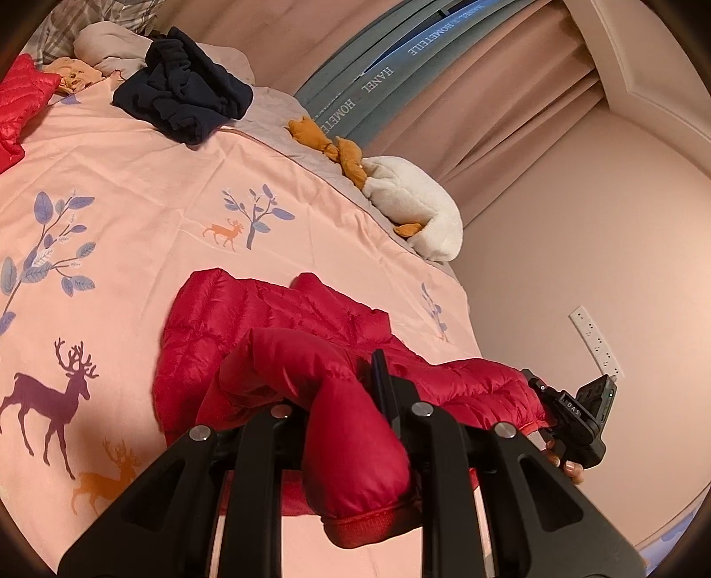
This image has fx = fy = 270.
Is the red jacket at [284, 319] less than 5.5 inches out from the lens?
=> Nope
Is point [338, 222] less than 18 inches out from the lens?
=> Nope
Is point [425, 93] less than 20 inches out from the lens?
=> Nope
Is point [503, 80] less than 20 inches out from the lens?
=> Nope
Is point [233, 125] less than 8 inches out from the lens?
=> Nope
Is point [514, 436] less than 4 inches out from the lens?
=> Yep
